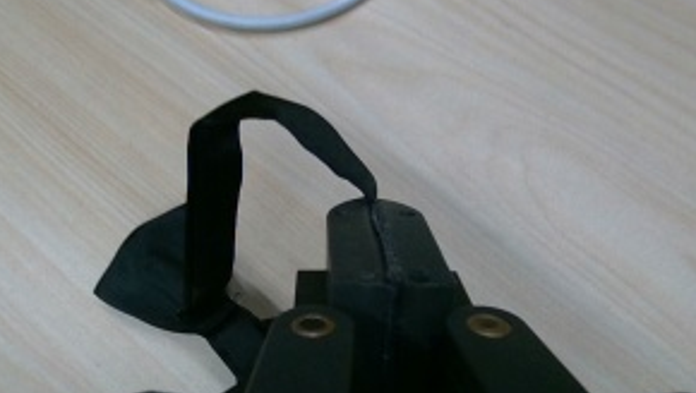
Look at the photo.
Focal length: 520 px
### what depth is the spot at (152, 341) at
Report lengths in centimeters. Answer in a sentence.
In this image, the depth of the spot at (152, 341) is roughly 18.9 cm.

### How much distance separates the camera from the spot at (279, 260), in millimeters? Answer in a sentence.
The camera is separated from the spot at (279, 260) by 196 mm.

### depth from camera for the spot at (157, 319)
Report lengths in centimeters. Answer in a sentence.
The spot at (157, 319) is at a depth of 18.7 cm.

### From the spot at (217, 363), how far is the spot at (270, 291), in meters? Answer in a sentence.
The spot at (217, 363) and the spot at (270, 291) sit about 0.032 m from each other.

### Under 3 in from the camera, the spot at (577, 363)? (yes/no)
No

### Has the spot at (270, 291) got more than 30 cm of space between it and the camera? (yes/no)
No

